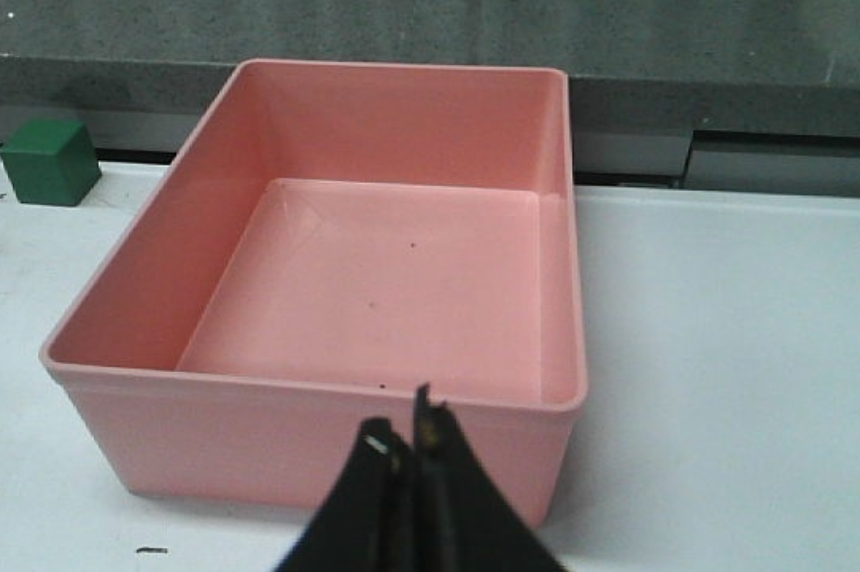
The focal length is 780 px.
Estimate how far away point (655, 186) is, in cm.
63.3
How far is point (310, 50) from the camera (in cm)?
61.2
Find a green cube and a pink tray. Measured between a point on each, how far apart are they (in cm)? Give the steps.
Green cube: at (48, 156), depth ≈ 58.9 cm
Pink tray: at (356, 239), depth ≈ 57.1 cm
Gap in the image plane ≈ 23.9 cm
Depth gap = 58.9 - 57.1 = 1.8 cm
Distance = sqrt(gap in the image plane^2 + depth gap^2) = sqrt(23.9^2 + 1.8^2) = 24.0 cm
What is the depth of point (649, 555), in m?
0.378
